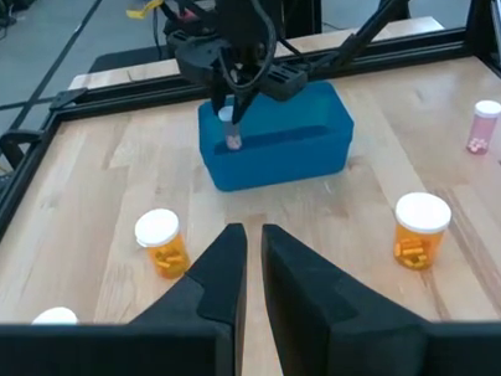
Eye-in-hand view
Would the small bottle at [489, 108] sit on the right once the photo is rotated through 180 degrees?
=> no
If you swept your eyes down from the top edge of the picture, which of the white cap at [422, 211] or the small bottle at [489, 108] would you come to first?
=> the small bottle
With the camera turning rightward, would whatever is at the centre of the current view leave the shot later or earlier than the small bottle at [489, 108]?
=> earlier
